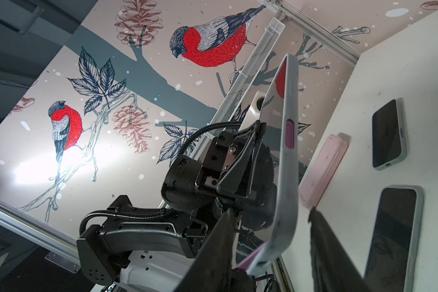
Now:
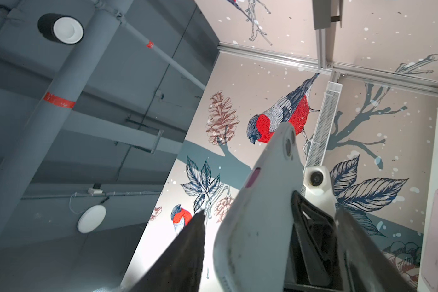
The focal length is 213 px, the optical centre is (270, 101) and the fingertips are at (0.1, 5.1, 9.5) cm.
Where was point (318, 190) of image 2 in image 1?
[258, 115]
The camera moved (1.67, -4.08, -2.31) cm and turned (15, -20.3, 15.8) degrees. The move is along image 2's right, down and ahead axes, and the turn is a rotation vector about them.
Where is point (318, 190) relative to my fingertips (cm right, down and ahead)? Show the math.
Same point in image 1: (258, 115)
Lens distortion: small, but non-square pixels can throw off triangulation
Depth by eye ≈ 29.8 cm
Right of the camera ≈ 6.7 cm
Down from the camera ≈ 11.7 cm
Offset = (right, down, depth) - fingertips = (6.7, 11.7, 29.8) - (0.1, 5.1, 9.5) = (6.6, 6.6, 20.3) cm
Between the fingers? no
